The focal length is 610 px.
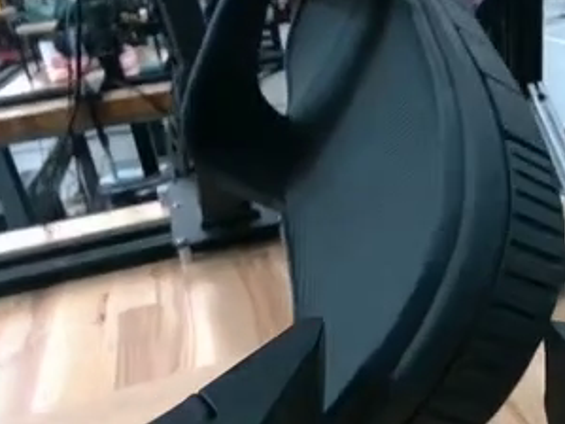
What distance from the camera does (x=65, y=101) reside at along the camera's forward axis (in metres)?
1.76

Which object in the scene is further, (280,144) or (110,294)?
(110,294)

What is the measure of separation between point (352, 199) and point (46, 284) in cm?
58.8

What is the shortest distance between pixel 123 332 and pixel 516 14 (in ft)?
1.75

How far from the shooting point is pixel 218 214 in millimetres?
706

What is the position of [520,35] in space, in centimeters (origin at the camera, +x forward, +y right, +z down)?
(68.2, 27.5, -20.5)

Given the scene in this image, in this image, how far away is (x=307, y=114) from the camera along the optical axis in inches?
8.39

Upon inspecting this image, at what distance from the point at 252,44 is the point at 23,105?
5.589ft

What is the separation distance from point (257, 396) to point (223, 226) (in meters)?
0.63

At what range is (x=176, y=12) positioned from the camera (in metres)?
0.65

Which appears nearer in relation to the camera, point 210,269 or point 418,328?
point 418,328

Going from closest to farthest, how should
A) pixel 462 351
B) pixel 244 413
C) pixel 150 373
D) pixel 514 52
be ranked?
pixel 244 413 → pixel 462 351 → pixel 150 373 → pixel 514 52

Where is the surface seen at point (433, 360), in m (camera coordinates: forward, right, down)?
(0.109, 0.028, 0.027)

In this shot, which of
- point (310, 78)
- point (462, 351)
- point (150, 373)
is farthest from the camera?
point (150, 373)

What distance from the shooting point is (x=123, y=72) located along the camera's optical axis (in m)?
1.82

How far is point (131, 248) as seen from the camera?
2.309 ft

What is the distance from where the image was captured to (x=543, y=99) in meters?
0.70

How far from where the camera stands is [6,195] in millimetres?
1805

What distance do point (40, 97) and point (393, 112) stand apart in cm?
181.1

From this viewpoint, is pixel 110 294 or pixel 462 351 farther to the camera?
pixel 110 294

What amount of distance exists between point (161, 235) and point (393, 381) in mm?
629

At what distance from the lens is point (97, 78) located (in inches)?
71.64

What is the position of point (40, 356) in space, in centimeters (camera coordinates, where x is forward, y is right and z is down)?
(56.1, -20.4, 12.5)
